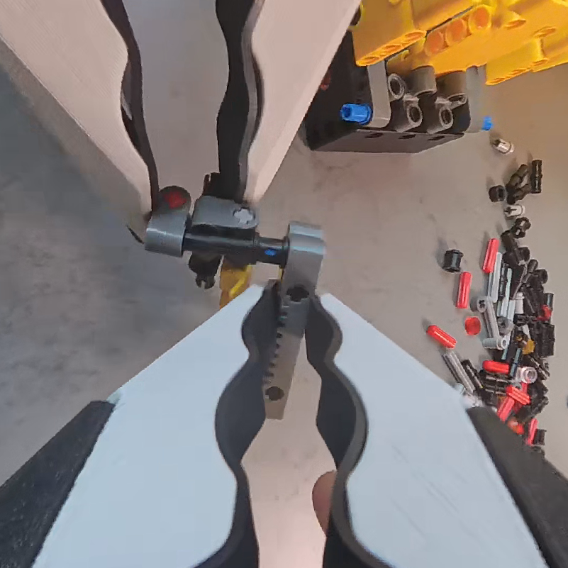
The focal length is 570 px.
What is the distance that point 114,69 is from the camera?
101 mm

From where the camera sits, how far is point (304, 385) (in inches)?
7.76

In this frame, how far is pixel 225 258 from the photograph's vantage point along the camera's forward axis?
0.13 m

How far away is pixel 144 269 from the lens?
6.56 inches

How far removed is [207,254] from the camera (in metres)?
0.14

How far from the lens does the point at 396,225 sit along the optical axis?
231mm

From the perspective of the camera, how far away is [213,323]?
0.12 meters

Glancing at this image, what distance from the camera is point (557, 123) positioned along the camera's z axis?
31.0 cm

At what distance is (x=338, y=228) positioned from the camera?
0.21m
